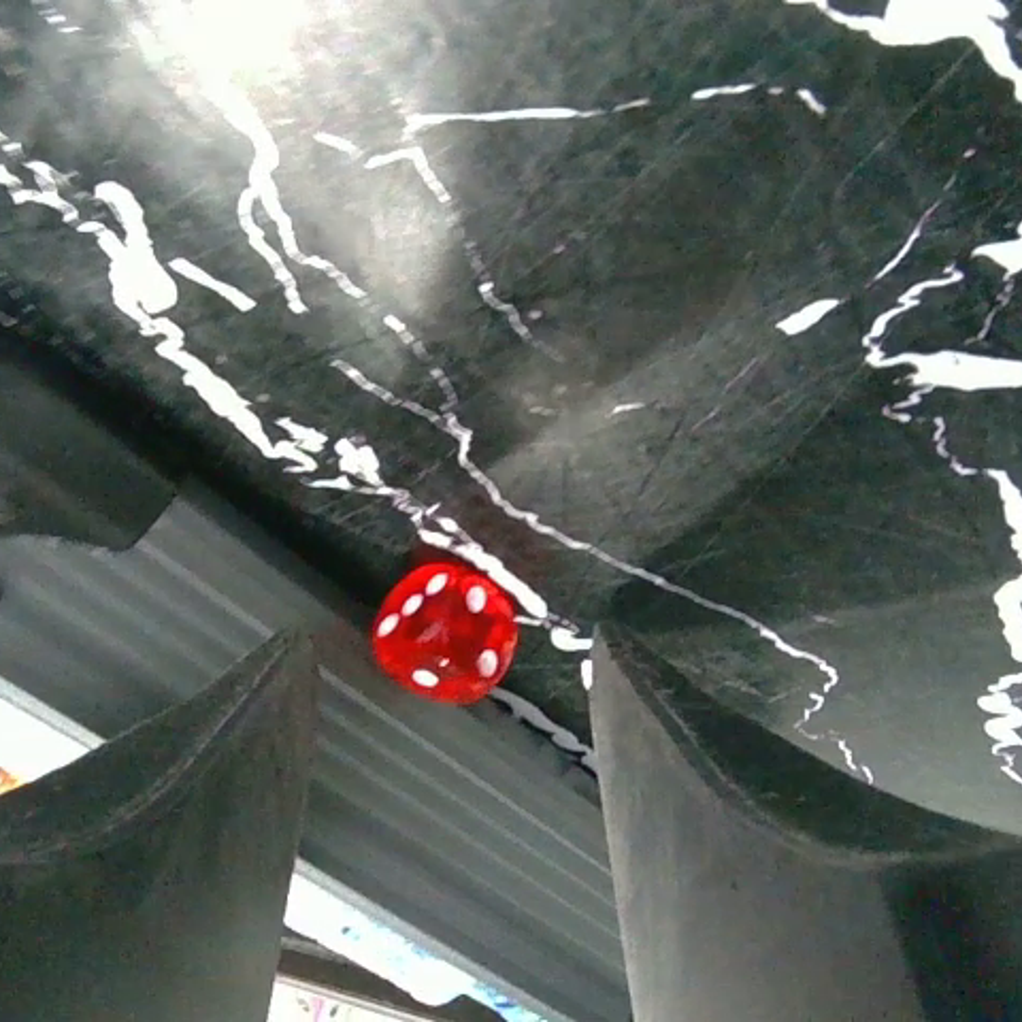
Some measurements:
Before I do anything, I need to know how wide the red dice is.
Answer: 2.3 centimeters.
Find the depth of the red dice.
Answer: 15.3 centimeters.
